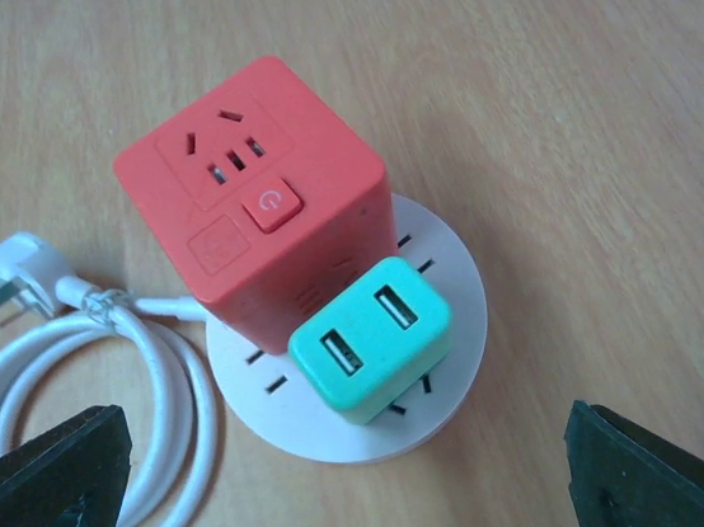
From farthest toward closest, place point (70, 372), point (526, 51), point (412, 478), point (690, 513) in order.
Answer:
1. point (526, 51)
2. point (70, 372)
3. point (412, 478)
4. point (690, 513)

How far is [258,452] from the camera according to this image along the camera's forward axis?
0.191m

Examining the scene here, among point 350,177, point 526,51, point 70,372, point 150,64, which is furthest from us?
point 150,64

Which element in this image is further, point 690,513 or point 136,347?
point 136,347

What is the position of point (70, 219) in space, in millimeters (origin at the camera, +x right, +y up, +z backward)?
(-138, 22, -241)

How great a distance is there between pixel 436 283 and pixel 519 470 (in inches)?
2.86

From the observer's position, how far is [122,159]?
0.459 feet

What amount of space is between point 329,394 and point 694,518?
3.01 inches

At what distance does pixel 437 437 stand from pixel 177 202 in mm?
124

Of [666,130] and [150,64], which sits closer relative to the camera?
[666,130]

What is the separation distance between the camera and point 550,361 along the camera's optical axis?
0.623 ft

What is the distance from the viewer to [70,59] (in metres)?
0.283

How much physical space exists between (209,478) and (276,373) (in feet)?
0.180

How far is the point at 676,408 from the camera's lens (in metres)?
0.179

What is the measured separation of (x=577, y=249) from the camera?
20.4cm

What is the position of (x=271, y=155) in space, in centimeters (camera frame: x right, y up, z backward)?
(-2.2, 2.9, -13.4)

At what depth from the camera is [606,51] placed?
0.239m

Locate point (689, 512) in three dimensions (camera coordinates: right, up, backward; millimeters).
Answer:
(42, -31, -63)

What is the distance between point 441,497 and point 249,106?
14.6 centimetres

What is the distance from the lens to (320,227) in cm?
12.5

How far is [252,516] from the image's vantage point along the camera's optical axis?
183mm

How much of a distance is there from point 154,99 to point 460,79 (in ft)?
0.525

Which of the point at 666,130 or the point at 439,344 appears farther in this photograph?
the point at 666,130
